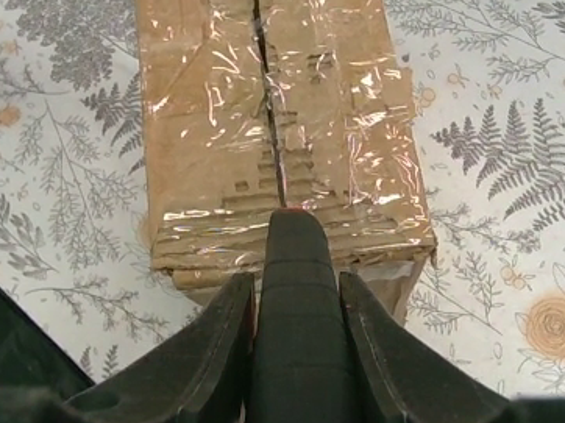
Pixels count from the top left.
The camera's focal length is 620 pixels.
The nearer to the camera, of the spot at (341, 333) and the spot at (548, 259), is the spot at (341, 333).
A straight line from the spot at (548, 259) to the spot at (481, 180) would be seven centimetres long.
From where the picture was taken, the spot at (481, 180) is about forty-five centimetres away.
